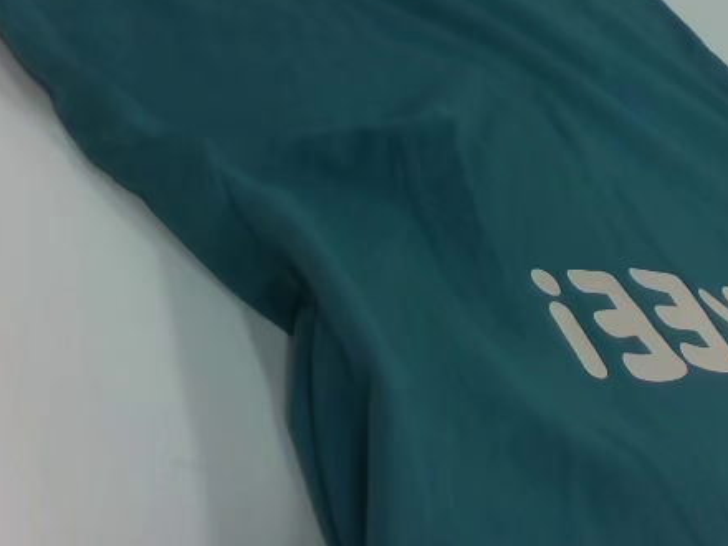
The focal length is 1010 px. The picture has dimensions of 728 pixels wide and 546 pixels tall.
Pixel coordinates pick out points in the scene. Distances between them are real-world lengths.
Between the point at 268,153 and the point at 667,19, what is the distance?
436 mm

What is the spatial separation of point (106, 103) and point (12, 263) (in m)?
0.074

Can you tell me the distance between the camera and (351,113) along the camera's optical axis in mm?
393

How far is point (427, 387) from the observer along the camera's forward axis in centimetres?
29.4

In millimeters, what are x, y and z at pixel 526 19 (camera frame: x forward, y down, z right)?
(546, -137, 88)

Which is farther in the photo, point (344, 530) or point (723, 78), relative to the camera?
point (723, 78)

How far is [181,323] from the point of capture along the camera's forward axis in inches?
10.77

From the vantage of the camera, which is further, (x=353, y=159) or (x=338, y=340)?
(x=353, y=159)

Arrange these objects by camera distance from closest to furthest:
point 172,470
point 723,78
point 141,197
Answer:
point 172,470, point 141,197, point 723,78

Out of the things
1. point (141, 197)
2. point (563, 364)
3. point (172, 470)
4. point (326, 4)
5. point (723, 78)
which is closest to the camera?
point (172, 470)

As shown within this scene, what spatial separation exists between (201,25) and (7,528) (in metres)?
0.227

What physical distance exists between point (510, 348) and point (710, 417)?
0.290ft

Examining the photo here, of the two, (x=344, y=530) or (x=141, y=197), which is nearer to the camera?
(x=344, y=530)

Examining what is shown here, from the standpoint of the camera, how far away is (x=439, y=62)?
0.467m

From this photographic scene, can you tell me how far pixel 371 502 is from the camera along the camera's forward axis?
9.58 inches

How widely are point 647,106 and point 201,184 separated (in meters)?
0.330

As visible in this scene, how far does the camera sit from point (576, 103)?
509 mm

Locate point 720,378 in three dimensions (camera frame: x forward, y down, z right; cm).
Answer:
(39.2, 4.1, 13.7)

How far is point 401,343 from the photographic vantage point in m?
0.300

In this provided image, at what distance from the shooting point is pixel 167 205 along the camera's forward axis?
29.6 centimetres

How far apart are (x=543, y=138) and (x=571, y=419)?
0.182 meters

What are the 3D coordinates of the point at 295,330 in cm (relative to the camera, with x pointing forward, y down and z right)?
(28.9, 1.6, -2.0)

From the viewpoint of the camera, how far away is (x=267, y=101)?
0.368 m
